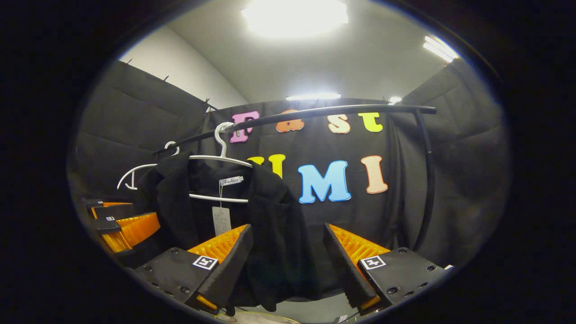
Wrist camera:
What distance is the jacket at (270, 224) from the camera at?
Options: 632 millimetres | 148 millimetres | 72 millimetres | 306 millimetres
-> 306 millimetres
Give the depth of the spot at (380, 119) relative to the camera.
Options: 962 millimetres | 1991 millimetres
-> 962 millimetres
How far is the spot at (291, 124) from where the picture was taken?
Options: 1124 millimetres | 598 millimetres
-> 1124 millimetres
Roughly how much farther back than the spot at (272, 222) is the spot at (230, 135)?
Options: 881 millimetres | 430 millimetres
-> 881 millimetres
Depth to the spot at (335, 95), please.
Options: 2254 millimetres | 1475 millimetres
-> 2254 millimetres
